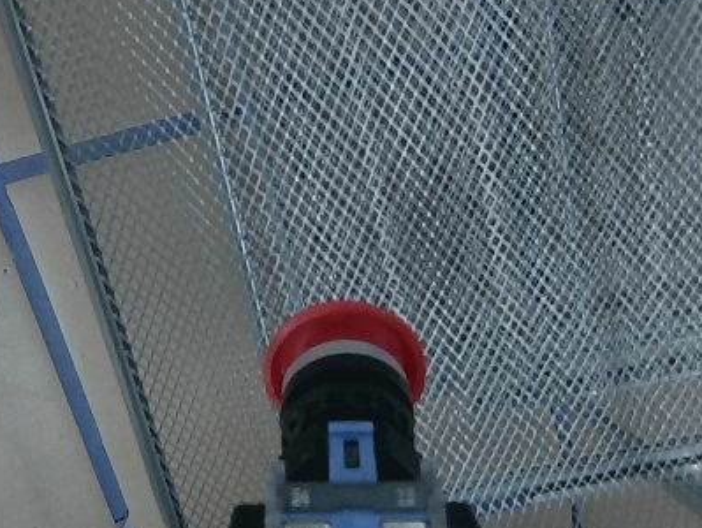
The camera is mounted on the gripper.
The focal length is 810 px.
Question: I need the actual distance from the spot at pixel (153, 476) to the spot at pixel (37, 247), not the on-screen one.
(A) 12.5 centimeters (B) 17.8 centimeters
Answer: B

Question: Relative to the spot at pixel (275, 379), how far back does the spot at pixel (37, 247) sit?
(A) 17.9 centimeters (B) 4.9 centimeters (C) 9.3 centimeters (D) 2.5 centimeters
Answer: A

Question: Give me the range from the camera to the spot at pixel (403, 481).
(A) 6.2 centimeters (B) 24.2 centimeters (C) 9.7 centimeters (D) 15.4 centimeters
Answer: D

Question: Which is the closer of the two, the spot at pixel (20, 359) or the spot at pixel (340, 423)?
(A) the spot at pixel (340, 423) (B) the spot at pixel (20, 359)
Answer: A

